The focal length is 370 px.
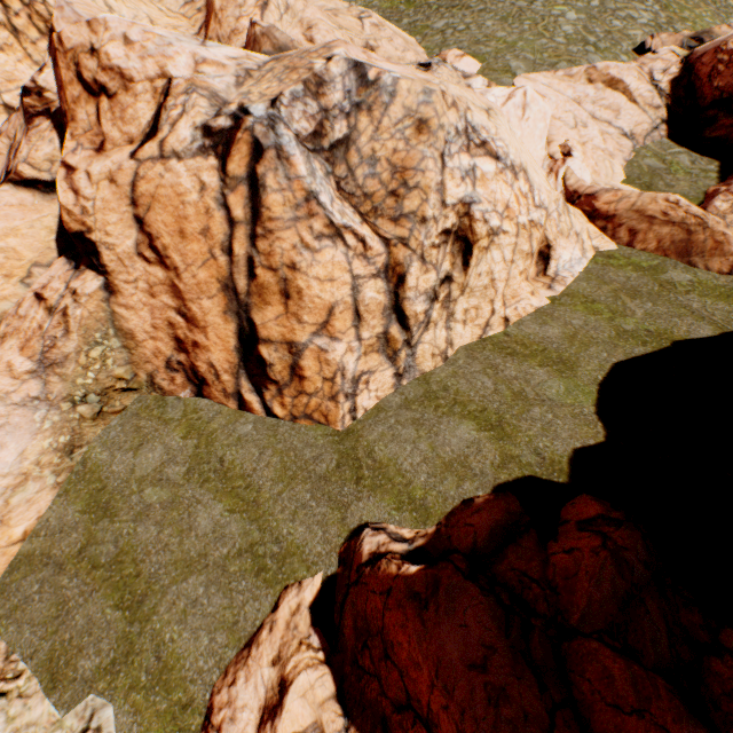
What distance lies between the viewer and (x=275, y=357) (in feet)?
34.2

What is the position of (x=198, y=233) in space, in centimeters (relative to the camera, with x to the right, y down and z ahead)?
(-443, -352, 968)

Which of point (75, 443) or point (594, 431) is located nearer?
point (594, 431)

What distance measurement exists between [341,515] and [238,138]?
9.50m

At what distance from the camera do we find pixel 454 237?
10133mm

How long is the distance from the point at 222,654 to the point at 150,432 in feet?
21.5

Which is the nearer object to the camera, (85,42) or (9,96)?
(85,42)

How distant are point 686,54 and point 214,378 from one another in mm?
29343

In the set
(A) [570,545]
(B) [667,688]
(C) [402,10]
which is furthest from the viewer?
(C) [402,10]

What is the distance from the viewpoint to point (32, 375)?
10.1 metres

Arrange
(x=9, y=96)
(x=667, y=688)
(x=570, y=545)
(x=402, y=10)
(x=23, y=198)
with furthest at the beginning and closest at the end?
1. (x=402, y=10)
2. (x=9, y=96)
3. (x=23, y=198)
4. (x=570, y=545)
5. (x=667, y=688)

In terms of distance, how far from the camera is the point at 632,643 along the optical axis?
6.21m

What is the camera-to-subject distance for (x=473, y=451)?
9.62 m

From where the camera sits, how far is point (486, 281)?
11.2 m

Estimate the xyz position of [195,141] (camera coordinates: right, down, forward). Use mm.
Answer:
(-4325, -5685, 9258)

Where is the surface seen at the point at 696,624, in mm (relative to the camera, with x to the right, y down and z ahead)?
(5762, 4503, 6391)

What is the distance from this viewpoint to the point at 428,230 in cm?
959

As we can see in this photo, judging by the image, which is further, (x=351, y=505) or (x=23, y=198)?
(x=23, y=198)

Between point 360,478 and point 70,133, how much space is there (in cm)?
1293

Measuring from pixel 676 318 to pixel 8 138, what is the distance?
24.2 meters

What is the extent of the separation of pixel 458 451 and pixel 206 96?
11282 millimetres

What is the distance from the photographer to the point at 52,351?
33.6 ft

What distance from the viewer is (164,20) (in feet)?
67.8
